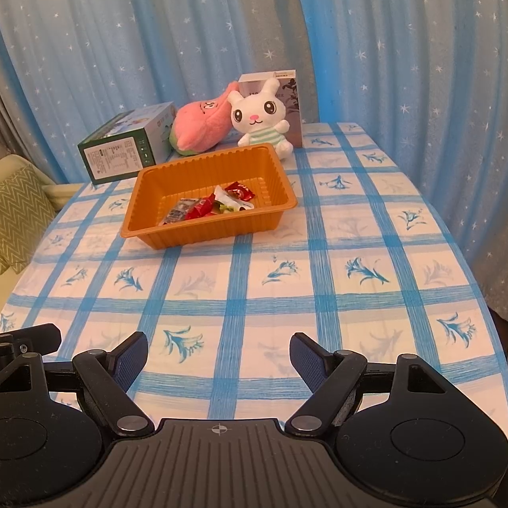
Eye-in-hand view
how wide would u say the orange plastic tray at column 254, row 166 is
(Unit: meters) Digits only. 0.272
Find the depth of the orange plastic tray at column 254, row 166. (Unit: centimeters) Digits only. 56.4
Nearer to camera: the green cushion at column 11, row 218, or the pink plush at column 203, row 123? pink plush
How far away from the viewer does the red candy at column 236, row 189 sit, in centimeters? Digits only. 53.7
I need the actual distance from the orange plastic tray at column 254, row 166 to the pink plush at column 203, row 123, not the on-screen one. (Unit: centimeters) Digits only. 21.2
